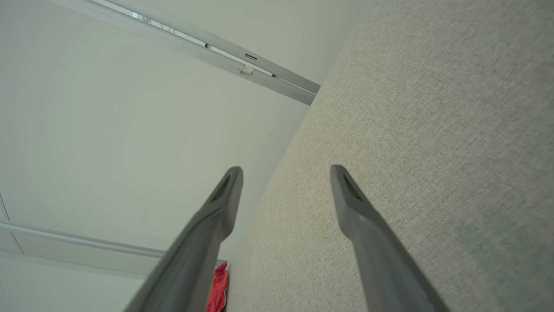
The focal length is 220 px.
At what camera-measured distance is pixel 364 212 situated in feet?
0.259

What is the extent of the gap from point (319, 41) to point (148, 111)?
0.580 m

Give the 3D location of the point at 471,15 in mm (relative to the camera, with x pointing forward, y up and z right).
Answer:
(165, 111, 153)

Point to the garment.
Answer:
(216,290)

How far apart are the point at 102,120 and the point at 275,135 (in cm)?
58.1

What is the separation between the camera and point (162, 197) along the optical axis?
0.916m

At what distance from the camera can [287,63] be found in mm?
670

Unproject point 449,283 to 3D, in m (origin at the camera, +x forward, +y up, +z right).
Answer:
(0.133, -0.079, 0.107)

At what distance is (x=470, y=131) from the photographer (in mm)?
144

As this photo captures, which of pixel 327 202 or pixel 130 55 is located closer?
pixel 327 202

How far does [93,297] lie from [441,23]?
151.4 centimetres

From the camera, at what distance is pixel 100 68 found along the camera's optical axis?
63.1 centimetres

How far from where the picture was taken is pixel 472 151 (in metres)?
0.140

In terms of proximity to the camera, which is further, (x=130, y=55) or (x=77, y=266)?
(x=77, y=266)

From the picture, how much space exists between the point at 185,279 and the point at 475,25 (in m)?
0.242

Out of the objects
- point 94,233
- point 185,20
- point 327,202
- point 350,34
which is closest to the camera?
point 327,202

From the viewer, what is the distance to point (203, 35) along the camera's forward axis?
0.610 m

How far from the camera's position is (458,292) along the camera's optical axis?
0.128m
